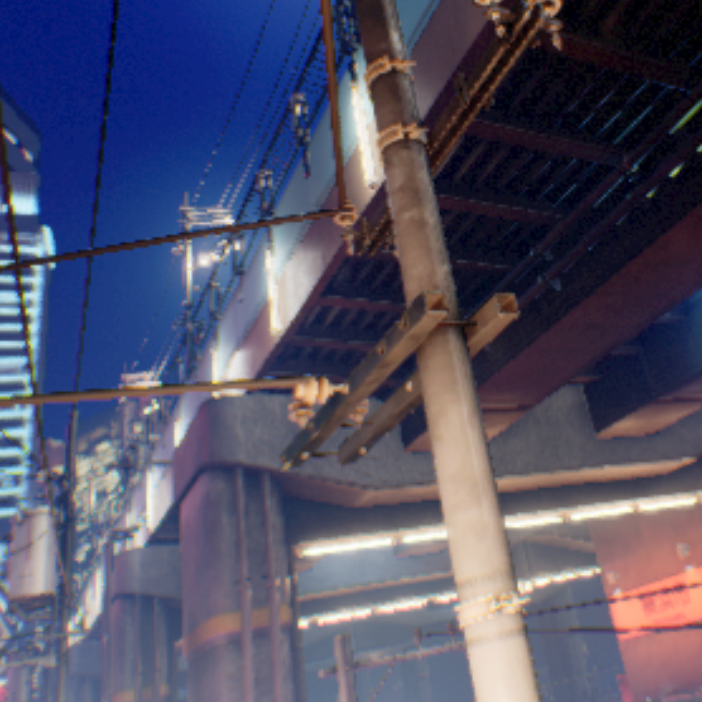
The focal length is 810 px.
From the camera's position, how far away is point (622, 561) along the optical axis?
3162cm

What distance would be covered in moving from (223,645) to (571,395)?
10.0 m

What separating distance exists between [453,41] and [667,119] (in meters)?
3.18

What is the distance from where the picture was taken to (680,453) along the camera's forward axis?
21.5 m

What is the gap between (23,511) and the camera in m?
18.0

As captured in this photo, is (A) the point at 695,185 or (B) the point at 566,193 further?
(B) the point at 566,193

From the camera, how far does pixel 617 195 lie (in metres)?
11.7

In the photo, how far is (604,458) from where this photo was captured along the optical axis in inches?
813

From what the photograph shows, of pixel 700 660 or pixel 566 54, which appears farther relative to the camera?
pixel 700 660

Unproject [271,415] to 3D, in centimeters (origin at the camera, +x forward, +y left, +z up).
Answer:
(1832, 153, -125)

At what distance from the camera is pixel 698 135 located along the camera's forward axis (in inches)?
375

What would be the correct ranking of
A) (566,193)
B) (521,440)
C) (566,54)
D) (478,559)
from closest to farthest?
1. (478,559)
2. (566,54)
3. (566,193)
4. (521,440)

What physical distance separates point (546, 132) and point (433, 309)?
340 inches

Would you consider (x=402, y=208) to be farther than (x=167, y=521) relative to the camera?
No

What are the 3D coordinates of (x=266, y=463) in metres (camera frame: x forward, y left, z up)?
(17.88, 1.57, -2.19)

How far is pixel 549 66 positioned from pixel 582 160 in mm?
2449

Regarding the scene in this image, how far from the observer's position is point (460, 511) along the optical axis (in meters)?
2.87

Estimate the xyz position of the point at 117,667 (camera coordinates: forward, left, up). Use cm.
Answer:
(2974, 706, -982)

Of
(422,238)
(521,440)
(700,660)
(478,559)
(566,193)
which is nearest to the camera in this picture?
(478,559)

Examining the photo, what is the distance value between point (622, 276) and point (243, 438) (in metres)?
9.11

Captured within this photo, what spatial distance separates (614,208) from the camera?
36.7 feet

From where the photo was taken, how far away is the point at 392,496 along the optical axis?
1943 centimetres

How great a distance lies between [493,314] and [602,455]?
18.9 meters
